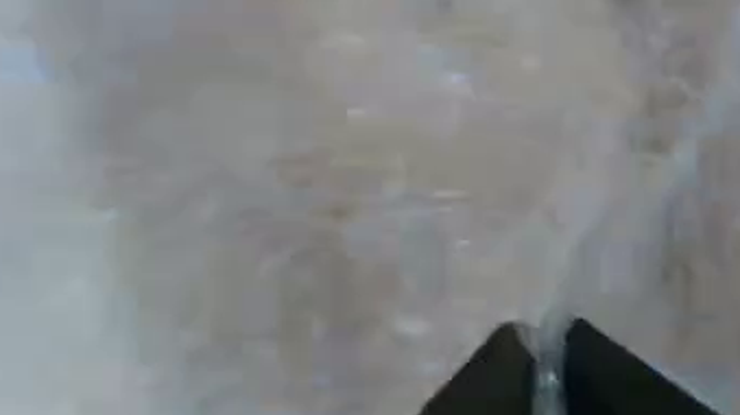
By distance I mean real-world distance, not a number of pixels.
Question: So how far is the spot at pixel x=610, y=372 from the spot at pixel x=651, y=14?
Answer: 6 cm.

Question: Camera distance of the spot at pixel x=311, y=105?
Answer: 13 cm.

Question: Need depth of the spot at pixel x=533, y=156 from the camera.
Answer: 12 cm.

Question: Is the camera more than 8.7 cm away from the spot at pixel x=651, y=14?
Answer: Yes.

